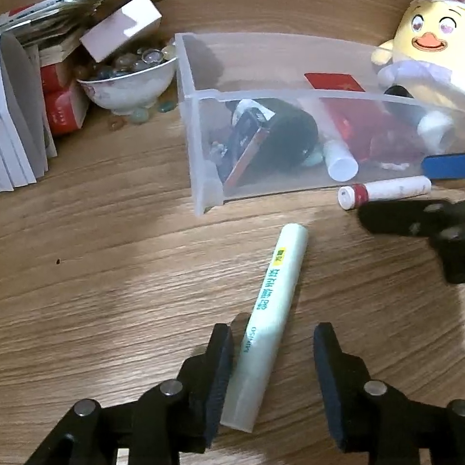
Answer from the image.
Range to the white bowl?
21.0 cm

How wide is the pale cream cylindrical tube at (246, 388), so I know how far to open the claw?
1.6 cm

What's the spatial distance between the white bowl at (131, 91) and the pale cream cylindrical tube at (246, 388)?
25.2 cm

